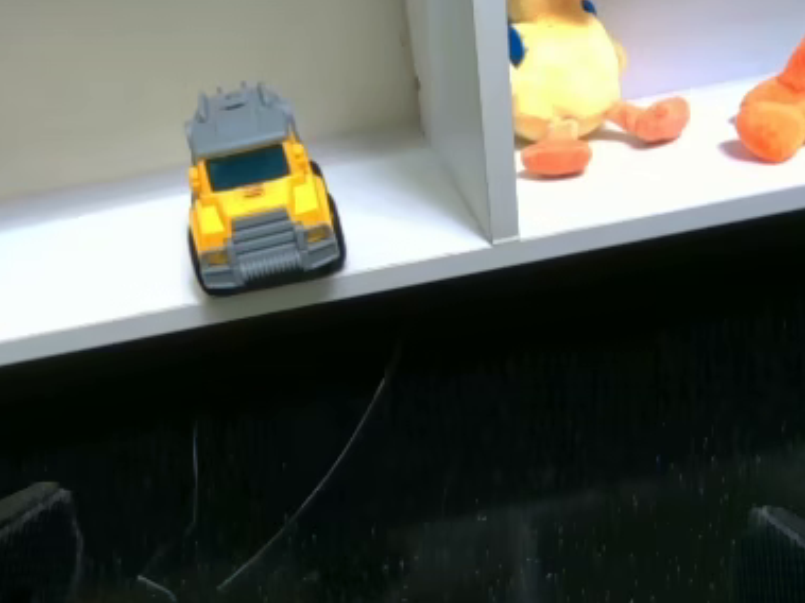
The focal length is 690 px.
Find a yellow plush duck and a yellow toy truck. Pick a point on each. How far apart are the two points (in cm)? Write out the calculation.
Yellow plush duck: at (566, 52), depth ≈ 34.1 cm
Yellow toy truck: at (264, 238), depth ≈ 26.6 cm
Offset in the image plane ≈ 17.3 cm
Depth offset = 34.1 - 26.6 = 7.5 cm
Straight-line distance = sqrt(offset in the image plane^2 + depth offset^2) = sqrt(17.3^2 + 7.5^2) = 18.9 cm
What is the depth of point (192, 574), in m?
0.295
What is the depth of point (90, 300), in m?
0.315
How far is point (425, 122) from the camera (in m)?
0.425
